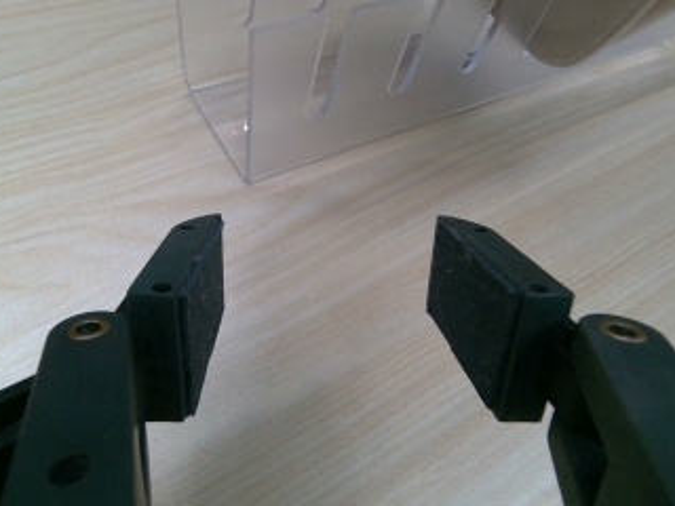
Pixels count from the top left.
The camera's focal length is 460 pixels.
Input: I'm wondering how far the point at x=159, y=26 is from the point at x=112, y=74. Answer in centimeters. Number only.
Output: 4.7
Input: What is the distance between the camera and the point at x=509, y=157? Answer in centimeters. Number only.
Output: 22.5
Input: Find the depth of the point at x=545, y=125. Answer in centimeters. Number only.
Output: 24.4
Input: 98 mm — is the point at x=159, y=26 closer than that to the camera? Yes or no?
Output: no
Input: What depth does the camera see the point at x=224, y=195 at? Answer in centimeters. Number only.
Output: 18.3
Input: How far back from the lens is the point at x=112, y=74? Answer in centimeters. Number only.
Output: 21.0
